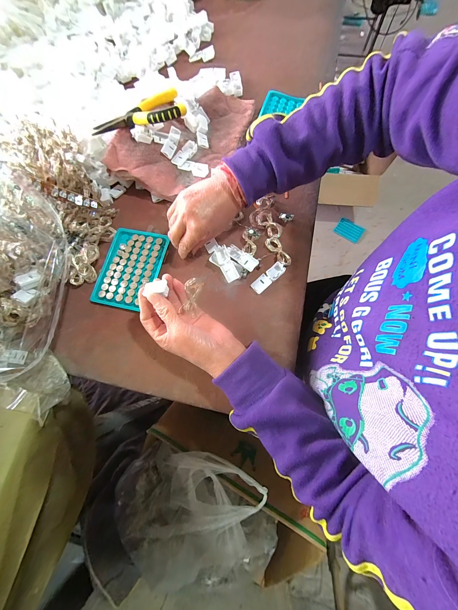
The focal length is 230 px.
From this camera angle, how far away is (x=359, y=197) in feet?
3.329

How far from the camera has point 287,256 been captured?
0.351 m

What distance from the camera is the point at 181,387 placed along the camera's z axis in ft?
1.043

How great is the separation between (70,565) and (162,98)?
1446 millimetres

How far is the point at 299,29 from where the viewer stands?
1.691 feet

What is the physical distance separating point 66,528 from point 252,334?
0.502 meters

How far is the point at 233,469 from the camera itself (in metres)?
0.445

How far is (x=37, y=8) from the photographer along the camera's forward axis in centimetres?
52.2

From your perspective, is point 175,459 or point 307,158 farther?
point 175,459

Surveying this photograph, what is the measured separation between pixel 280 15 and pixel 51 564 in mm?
1230

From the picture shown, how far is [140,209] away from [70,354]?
265 mm

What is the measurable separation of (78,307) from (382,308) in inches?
16.47

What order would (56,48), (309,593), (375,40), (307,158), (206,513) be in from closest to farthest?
(307,158) < (206,513) < (56,48) < (309,593) < (375,40)

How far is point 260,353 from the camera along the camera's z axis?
278 millimetres

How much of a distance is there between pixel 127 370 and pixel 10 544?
0.243 metres

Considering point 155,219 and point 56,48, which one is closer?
point 155,219

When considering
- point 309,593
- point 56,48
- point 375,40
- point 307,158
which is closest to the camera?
point 307,158

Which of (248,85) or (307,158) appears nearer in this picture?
(307,158)

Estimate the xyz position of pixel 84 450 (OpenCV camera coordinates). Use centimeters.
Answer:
(-25.9, 25.9, 41.0)

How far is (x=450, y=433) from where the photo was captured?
0.475ft

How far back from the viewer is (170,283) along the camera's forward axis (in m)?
0.281

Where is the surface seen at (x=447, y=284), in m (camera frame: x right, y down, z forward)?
(0.165, -0.016, 0.173)

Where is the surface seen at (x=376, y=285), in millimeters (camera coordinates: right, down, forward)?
(163, -22, 254)
